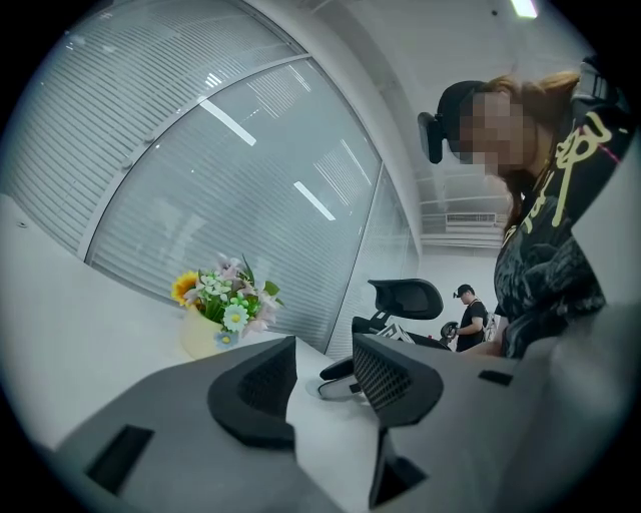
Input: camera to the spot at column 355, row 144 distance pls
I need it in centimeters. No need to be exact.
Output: 90 centimeters
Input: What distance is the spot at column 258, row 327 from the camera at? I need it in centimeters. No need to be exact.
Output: 25 centimeters
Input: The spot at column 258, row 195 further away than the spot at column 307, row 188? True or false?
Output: False
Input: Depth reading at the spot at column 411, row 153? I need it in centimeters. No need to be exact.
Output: 171 centimeters
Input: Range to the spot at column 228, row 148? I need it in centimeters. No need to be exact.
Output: 40 centimeters
